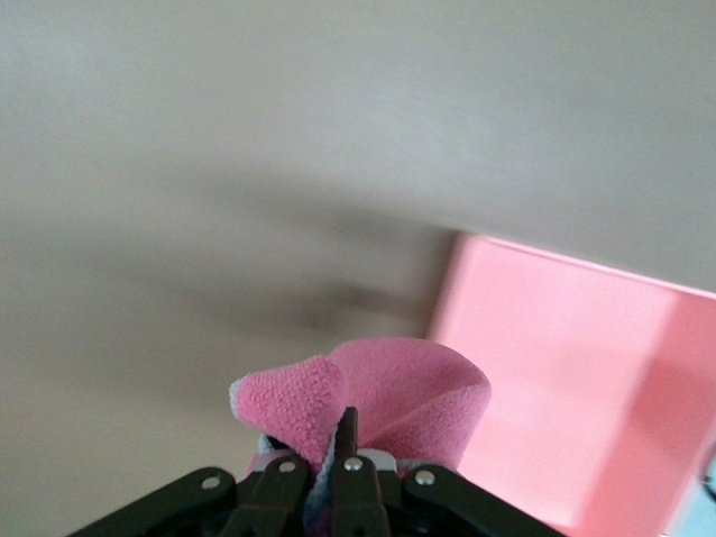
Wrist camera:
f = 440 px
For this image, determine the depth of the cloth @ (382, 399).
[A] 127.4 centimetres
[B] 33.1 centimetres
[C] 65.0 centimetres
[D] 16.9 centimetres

D

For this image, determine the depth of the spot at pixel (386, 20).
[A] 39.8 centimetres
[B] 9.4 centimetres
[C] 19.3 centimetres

A

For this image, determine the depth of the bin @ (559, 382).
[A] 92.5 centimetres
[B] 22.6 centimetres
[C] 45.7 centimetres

C

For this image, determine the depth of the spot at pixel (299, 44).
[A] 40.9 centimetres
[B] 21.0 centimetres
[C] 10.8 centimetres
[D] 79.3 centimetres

A

